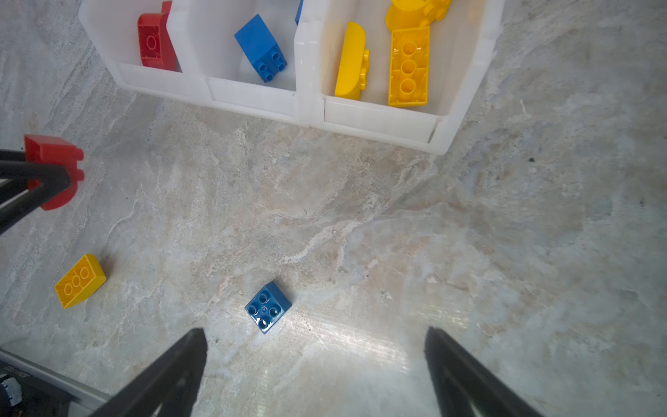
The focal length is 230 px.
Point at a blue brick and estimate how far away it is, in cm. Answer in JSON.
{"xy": [255, 39], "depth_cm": 23.0}
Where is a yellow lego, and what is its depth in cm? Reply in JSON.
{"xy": [84, 278], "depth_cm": 28.5}
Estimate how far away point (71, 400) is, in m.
0.305
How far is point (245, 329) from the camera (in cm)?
25.4
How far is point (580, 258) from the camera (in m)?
0.188
